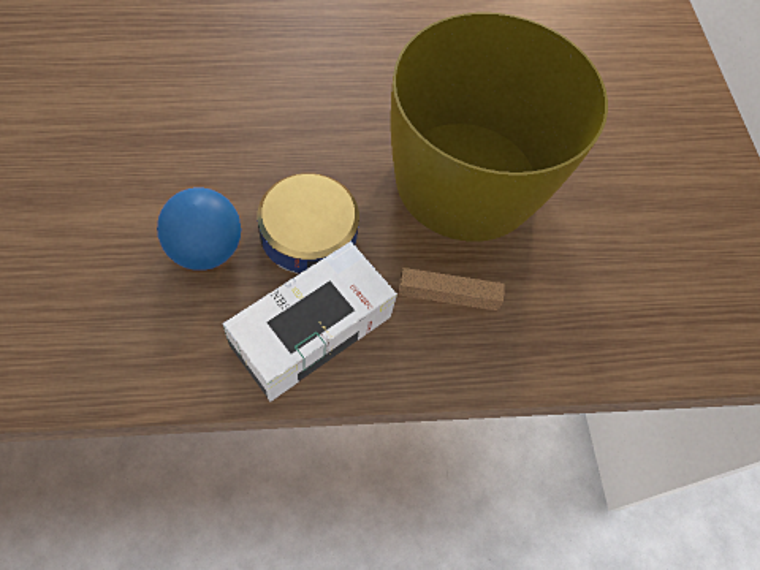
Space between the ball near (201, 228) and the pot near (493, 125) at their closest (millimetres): 138
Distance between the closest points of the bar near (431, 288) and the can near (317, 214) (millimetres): 47
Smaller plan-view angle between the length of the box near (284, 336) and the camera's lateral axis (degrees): 39
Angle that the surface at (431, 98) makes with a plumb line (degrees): 10
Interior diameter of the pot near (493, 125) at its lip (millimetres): 160
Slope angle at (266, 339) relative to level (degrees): 0
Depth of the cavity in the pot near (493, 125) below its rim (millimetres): 115
